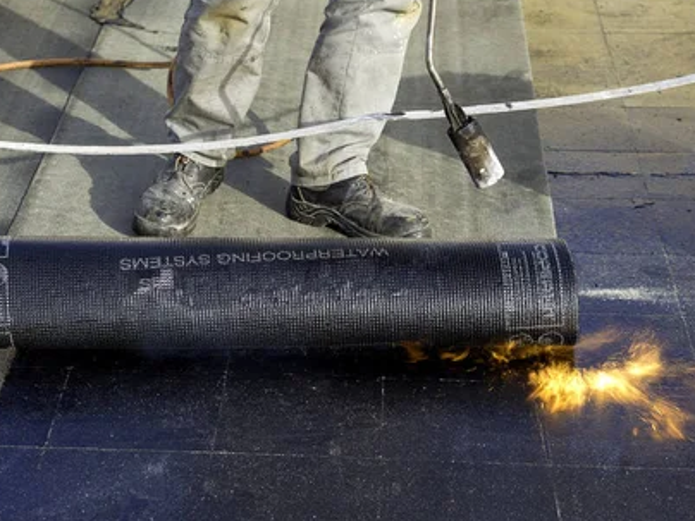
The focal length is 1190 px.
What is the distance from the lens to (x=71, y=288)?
3.06m

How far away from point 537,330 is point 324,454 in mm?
660

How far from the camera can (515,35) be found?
4.85 meters

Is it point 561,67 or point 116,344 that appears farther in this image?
point 561,67

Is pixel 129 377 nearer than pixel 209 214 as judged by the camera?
Yes

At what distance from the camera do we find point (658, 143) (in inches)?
166

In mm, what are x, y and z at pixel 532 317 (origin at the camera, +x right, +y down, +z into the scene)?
(478, 147, 3092)

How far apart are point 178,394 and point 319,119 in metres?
1.01

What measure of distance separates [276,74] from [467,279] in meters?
1.71

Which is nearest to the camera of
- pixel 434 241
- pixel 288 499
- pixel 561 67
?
pixel 288 499

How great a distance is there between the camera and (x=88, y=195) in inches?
149

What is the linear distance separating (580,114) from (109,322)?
2095 millimetres

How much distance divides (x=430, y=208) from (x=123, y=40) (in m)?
1.66

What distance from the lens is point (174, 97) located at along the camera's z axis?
368cm

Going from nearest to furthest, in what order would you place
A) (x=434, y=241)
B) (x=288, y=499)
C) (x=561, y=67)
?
(x=288, y=499)
(x=434, y=241)
(x=561, y=67)

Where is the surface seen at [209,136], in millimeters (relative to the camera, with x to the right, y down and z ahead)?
(-429, -383, 3704)

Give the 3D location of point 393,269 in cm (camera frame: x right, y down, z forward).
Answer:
(12, 2, 312)

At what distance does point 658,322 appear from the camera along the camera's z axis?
3337 millimetres

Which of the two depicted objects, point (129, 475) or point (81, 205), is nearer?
point (129, 475)

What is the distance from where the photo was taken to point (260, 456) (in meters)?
2.88

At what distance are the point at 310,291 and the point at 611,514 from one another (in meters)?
0.93

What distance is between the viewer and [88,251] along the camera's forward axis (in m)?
3.13

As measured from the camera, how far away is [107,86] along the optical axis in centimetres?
440
